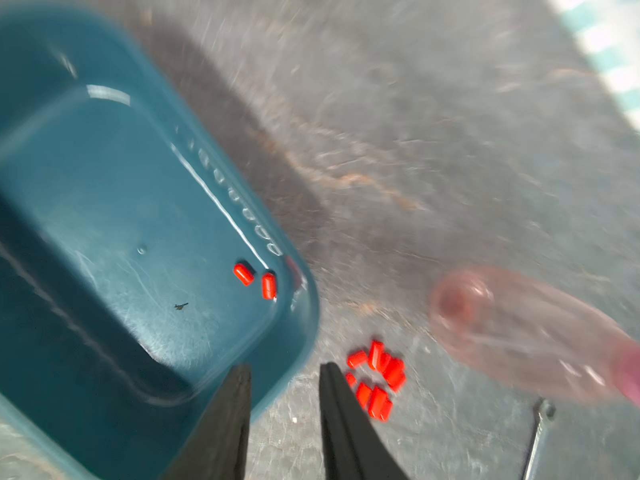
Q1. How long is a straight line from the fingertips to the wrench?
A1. about 0.375 m

